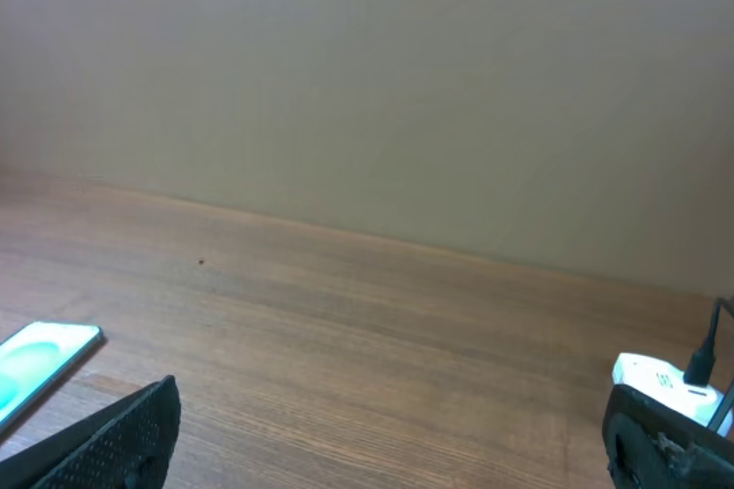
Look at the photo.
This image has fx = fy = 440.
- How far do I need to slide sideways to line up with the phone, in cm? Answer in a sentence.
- The TCP must translate sideways to align with the phone, by 29 cm left.
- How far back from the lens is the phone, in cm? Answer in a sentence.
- From the look of it, the phone is 33 cm from the camera.
